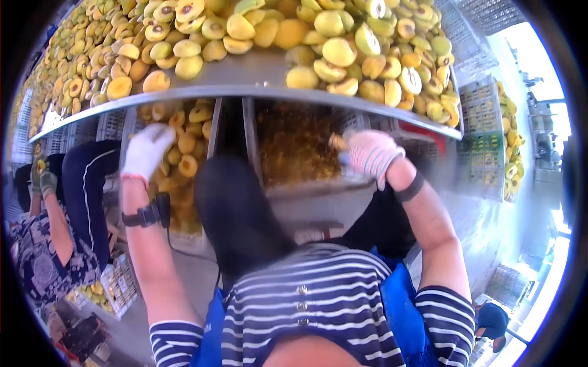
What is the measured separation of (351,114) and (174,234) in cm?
73.6

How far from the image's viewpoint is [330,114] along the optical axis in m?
0.755

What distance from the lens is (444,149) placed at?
636 millimetres

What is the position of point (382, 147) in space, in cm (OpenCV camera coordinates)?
(16.6, -6.1, 30.0)

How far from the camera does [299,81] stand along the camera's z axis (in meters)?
0.334

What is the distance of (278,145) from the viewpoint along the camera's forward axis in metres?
0.740

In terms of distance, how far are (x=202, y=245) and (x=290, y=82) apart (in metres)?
0.517

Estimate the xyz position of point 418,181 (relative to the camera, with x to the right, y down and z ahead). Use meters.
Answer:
(0.230, 0.000, 0.273)

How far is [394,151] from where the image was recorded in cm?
29.6

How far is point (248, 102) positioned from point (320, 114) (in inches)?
14.47

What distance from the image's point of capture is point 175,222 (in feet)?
1.835

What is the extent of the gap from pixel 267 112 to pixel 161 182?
491mm

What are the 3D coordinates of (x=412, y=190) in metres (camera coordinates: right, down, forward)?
(0.218, 0.015, 0.279)

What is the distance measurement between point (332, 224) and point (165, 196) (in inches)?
27.08

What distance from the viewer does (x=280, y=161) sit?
74.1 centimetres

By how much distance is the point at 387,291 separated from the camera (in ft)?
0.617

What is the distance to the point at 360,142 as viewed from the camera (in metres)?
0.317
